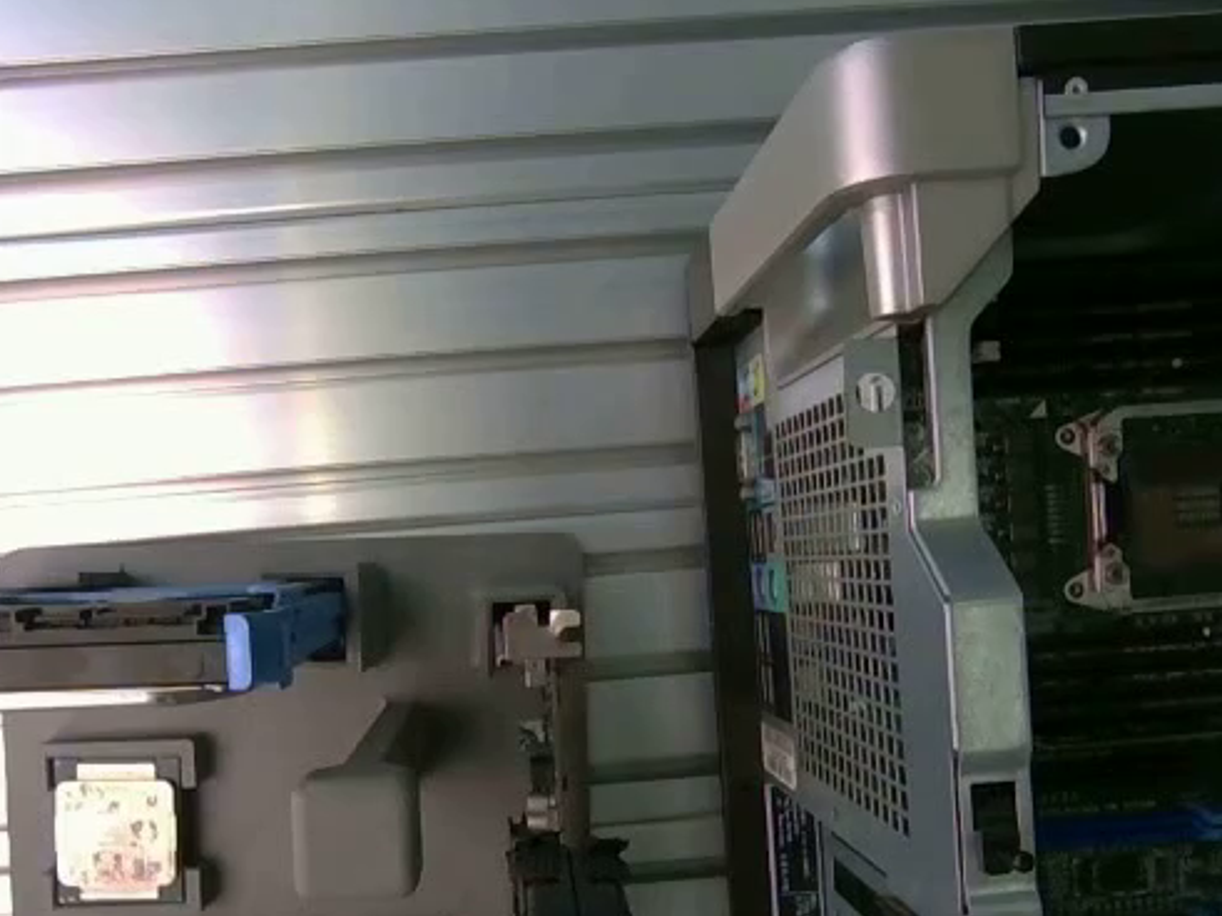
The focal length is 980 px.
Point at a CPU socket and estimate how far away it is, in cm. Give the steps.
Position in the image: (1198, 486)
Endpoints: (1183, 403), (1193, 607)
Size in pixels = √((1193 − 1183)² + (607 − 403)²) = 204 px
Physical size ≈ 7.4 cm
Depth = focal length × physical size ÷ size in pixels = 980 × 7.4 ÷ 204 = 35.5 cm
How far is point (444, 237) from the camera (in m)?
0.366
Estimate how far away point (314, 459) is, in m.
0.370
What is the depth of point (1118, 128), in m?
0.212
